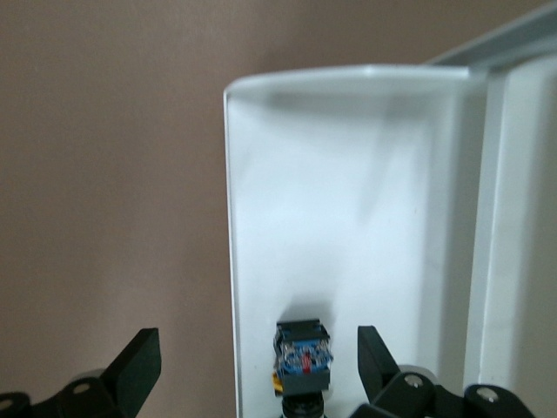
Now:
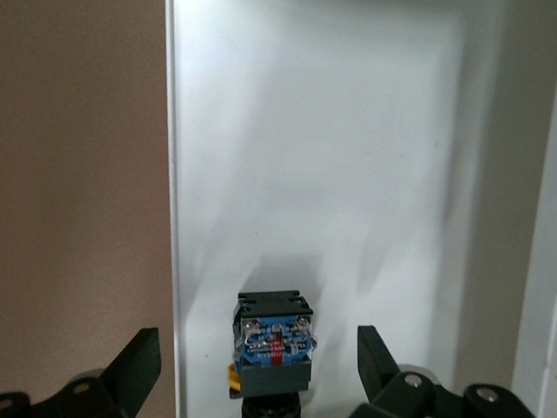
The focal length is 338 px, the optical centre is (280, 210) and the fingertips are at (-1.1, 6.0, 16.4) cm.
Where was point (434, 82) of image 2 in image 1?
[411, 170]
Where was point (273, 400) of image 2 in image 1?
[304, 397]
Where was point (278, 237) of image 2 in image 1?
[303, 282]
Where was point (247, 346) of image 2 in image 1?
[286, 361]
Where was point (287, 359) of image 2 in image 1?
[313, 369]
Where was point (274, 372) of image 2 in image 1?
[305, 378]
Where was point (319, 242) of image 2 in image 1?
[333, 284]
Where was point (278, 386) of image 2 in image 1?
[307, 387]
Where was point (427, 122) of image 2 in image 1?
[407, 197]
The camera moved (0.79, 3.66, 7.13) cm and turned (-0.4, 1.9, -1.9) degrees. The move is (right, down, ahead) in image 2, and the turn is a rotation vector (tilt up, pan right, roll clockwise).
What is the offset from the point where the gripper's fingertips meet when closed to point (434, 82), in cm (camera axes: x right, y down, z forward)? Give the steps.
Same point in image 1: (411, 170)
Lens distortion: small
Corrected for the turn = (411, 170) rotated by (0.4, -1.9, 1.9) degrees = (400, 172)
Shift in y = 172 − 82 = 90 px
Pixels from centre = 172 − 210 = -38 px
Depth = (focal length × move down − pixels from centre × move ahead) / shift = (338 × 3.66 − (-38) × 7.13) / 90 = (1237.08 − (-270.94)) / 90 = 1508.02 / 90 = 16.8 cm
Right of the camera = (x − centre x) × depth / focal length = (434 − 280) × 16.8 / 338 = 7.7 cm
Down from the camera = (y − centre y) × depth / focal length = (82 − 210) × 16.8 / 338 = -6.4 cm
From the fingertips = (right, down, depth) − fingertips = (7.7, -6.4, 16.8) − (-1.1, 6.0, 16.4) = (8.8, -12.4, 0.4) cm
Between the fingers? no
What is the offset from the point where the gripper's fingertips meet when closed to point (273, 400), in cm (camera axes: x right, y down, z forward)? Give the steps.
Same point in image 1: (304, 397)
Lens distortion: small
Corrected for the turn = (304, 397) rotated by (0.4, -1.9, 1.9) degrees = (287, 394)
Shift in x = 287 − 273 = 14 px
Pixels from centre = 287 − 280 = 7 px
Depth = (focal length × move right − pixels from centre × move ahead) / shift = (338 × 0.79 − 7 × 7.13) / 14 = (267.02 − 49.91) / 14 = 217.11 / 14 = 15.5 cm
Right of the camera = (x − centre x) × depth / focal length = (273 − 280) × 15.5 / 338 = -0.3 cm
Down from the camera = (y − centre y) × depth / focal length = (400 − 210) × 15.5 / 338 = 8.7 cm
From the fingertips = (right, down, depth) − fingertips = (-0.3, 8.7, 15.5) − (-1.1, 6.0, 16.4) = (0.8, 2.7, -0.9) cm
Between the fingers? no
